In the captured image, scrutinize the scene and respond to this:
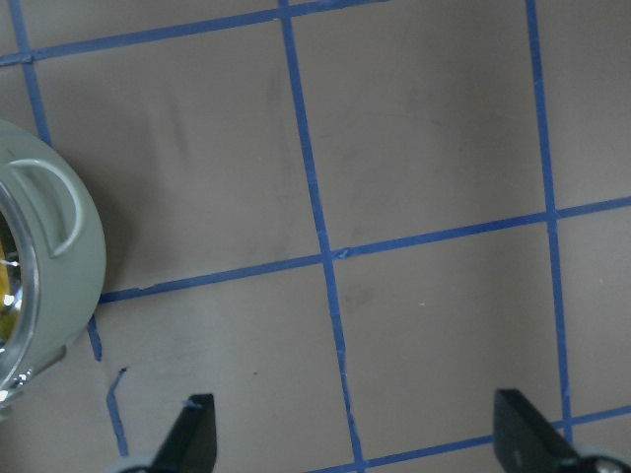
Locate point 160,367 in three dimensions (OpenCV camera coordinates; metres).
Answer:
(-0.162, 0.134, 0.471)

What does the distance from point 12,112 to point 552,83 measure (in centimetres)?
51.9

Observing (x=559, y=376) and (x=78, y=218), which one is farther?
(x=559, y=376)

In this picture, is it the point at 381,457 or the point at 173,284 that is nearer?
the point at 173,284

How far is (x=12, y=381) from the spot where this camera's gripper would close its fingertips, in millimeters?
308

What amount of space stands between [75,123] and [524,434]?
445 millimetres

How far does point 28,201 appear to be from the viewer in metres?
0.324

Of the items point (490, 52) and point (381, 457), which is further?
point (381, 457)

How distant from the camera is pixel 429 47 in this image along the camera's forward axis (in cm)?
43.8

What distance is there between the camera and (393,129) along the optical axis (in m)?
0.448

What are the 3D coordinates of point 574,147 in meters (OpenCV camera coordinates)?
(0.260, -0.091, 0.464)

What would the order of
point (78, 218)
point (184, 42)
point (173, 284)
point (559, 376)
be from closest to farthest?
1. point (78, 218)
2. point (184, 42)
3. point (173, 284)
4. point (559, 376)

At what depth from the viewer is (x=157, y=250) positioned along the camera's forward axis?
1.485 ft

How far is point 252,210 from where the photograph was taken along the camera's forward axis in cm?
45.3

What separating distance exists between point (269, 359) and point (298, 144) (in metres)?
0.222

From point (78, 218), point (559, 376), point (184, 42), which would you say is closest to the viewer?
point (78, 218)

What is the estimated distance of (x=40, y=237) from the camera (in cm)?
33.0

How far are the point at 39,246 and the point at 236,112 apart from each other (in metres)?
0.206

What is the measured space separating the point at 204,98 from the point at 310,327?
250 mm

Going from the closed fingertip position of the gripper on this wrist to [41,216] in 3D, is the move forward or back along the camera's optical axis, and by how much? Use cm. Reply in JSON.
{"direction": "forward", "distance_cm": 17.5}

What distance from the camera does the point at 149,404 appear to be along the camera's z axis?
18.75 inches

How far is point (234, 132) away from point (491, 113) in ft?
0.829

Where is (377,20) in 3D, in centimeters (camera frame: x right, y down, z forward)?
(5.6, -20.4, 43.2)

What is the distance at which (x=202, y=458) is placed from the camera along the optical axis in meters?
0.130

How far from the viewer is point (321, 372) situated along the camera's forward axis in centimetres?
48.4

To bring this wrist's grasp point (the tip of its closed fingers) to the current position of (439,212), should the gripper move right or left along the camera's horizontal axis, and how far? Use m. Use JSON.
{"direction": "right", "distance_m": 0.111}

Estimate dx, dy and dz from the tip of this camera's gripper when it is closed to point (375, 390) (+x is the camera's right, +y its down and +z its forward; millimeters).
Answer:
(50, 108, 331)
